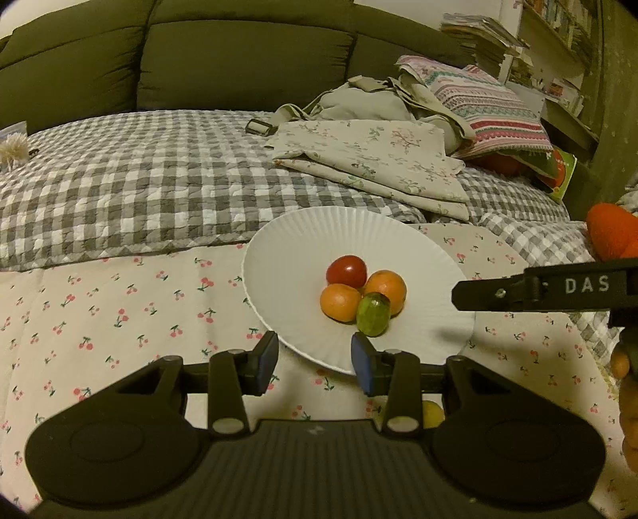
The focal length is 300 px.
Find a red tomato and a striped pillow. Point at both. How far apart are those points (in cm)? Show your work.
Red tomato: at (346, 270), depth: about 26.5 cm
Striped pillow: at (487, 104), depth: about 50.1 cm
Difference in the image plane: about 50.6 cm
Depth difference = 50.1 - 26.5 = 23.6 cm
Straight-line distance = sqrt(difference in the image plane^2 + depth difference^2) = sqrt(50.6^2 + 23.6^2) = 55.8 cm
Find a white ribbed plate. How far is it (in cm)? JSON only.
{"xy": [303, 240], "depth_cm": 30.4}
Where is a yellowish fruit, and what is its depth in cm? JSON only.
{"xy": [433, 413], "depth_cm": 17.9}
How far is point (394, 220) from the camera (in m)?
0.33
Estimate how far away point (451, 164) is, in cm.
48.9
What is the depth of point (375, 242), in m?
0.32
